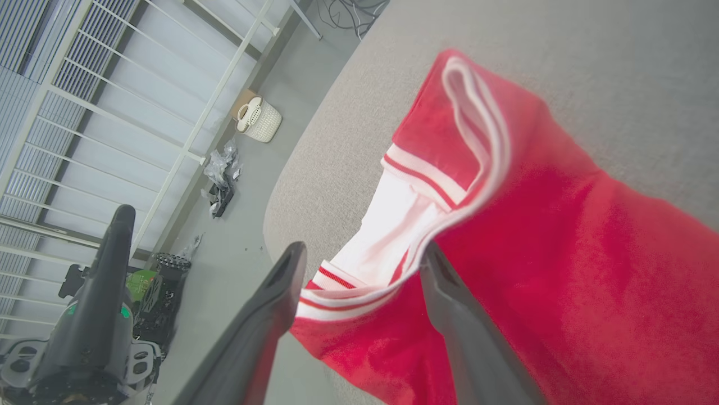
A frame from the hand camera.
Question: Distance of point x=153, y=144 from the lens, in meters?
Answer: I'd say 1.522m.

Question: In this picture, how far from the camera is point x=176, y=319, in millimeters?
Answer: The depth is 1257mm.

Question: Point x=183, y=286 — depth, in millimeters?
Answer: 1337mm, roughly.

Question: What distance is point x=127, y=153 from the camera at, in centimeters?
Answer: Somewhere near 147.2cm.

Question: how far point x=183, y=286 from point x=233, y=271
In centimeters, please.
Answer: I get 49.9cm.

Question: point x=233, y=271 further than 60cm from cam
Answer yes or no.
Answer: yes

